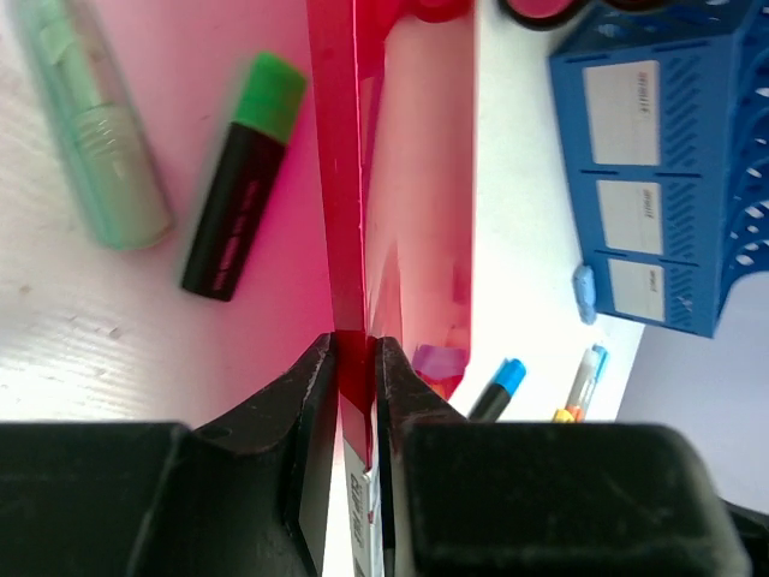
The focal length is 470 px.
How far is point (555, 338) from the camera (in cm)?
50.7
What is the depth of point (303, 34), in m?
0.22
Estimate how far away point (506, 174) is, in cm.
36.8
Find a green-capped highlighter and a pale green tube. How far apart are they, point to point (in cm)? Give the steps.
Green-capped highlighter: pixel (240, 198), depth: about 19.6 cm
Pale green tube: pixel (90, 132), depth: about 15.6 cm
Offset in the image plane: about 4.2 cm
Depth offset = 19.6 - 15.6 = 4.0 cm
Straight-line distance = sqrt(offset in the image plane^2 + depth offset^2) = sqrt(4.2^2 + 4.0^2) = 5.8 cm
